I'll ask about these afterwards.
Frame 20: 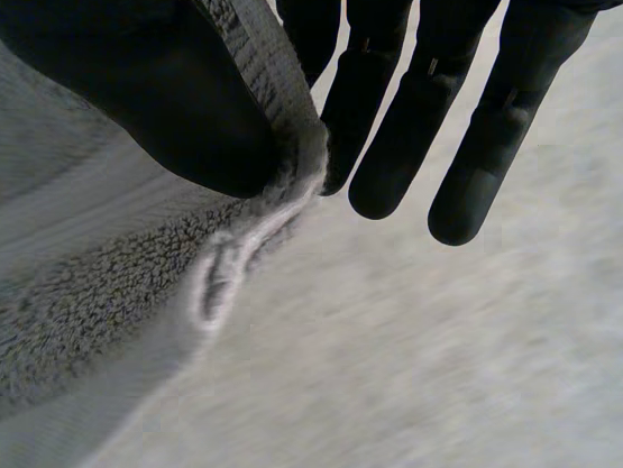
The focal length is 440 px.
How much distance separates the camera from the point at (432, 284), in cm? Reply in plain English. The camera is 62.3 cm from the point at (432, 284).
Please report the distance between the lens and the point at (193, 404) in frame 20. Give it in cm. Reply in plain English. The point at (193, 404) in frame 20 sits about 52.3 cm away.
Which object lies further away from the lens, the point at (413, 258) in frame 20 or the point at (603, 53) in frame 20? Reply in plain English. My answer is the point at (603, 53) in frame 20.
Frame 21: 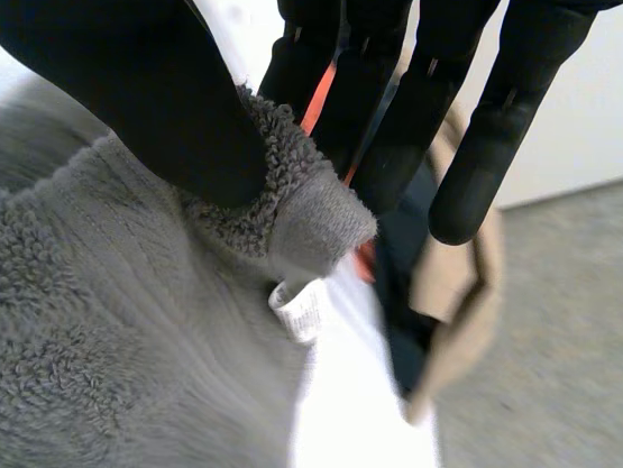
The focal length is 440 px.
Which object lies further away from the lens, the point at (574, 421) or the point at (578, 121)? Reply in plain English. Farther: the point at (578, 121)
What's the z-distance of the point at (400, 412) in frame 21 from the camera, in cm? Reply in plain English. About 46.8 cm from the camera.
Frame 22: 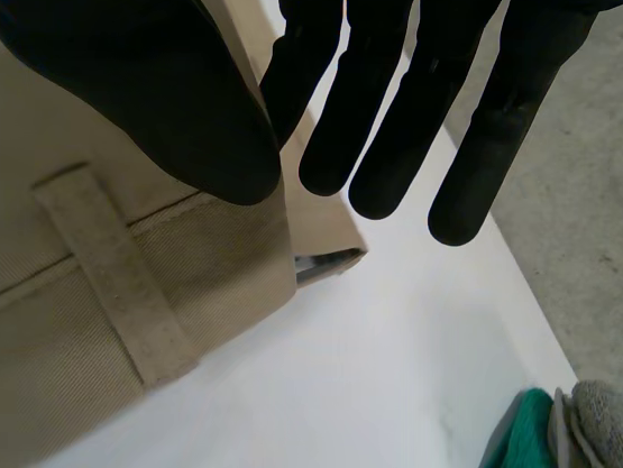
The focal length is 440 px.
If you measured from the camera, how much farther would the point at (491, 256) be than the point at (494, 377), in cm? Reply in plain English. Roughly 14.6 cm.
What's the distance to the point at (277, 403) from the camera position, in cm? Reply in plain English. It's about 23.7 cm away.
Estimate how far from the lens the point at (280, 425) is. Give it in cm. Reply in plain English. About 23.2 cm from the camera.
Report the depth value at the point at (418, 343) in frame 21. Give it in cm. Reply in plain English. Around 45.8 cm.
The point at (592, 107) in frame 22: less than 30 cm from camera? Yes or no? no
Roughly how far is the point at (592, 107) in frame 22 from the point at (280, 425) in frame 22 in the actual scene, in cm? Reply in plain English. About 56.9 cm apart.
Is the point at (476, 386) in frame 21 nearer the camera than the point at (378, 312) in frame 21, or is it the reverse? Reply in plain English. The nearer one is the point at (378, 312) in frame 21.
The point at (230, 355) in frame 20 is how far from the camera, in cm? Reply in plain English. Roughly 53.7 cm.
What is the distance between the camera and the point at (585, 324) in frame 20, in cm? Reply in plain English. About 70.7 cm.
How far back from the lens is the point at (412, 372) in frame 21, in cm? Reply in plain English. 45.5 cm.
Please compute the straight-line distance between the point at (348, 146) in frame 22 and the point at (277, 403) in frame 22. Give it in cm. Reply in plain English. Close to 16.0 cm.
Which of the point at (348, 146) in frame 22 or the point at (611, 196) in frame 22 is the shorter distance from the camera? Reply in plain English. Closer: the point at (348, 146) in frame 22
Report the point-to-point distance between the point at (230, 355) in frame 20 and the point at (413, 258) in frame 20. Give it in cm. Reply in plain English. It comes to 27.5 cm.
